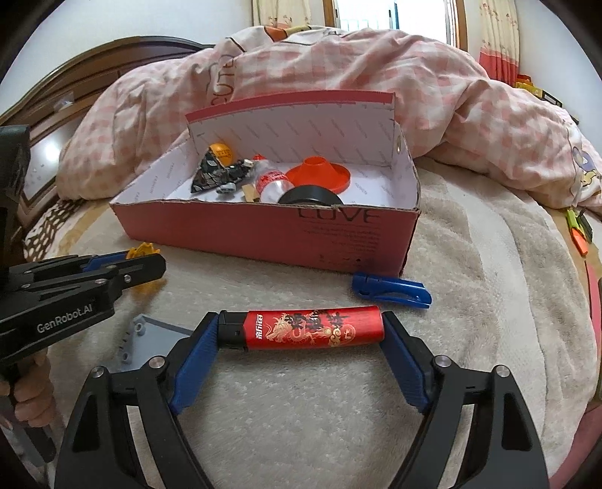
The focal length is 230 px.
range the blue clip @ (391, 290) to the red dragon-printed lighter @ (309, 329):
5.5 cm.
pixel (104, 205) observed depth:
31.6 cm.
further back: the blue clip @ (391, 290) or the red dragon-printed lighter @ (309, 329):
The blue clip.
